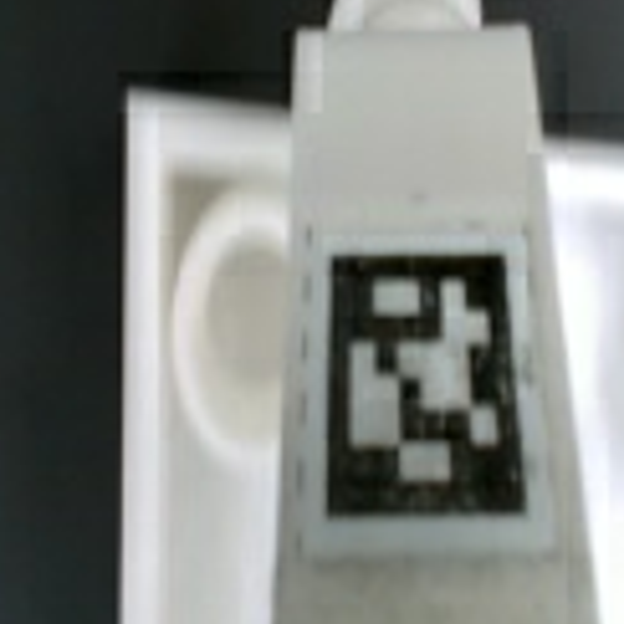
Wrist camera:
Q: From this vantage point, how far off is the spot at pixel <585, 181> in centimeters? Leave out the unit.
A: 17.5
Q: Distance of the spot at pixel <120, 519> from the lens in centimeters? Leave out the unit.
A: 19.5
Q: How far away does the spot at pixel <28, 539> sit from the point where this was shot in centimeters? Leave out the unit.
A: 19.4
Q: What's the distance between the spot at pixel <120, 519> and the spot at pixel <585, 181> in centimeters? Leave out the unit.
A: 11.6
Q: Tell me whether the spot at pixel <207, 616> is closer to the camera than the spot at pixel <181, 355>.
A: No.
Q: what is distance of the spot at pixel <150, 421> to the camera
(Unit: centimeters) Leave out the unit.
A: 17.0
